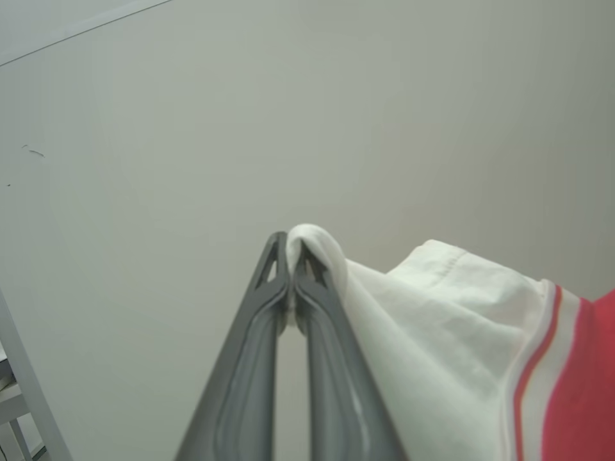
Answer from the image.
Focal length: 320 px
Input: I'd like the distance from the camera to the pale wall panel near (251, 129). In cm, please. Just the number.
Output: 37.2
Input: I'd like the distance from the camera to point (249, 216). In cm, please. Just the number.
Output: 39.9
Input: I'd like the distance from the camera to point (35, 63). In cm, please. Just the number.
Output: 35.7
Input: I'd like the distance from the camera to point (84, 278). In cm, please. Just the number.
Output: 37.2
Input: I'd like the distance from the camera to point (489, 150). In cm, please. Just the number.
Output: 44.1
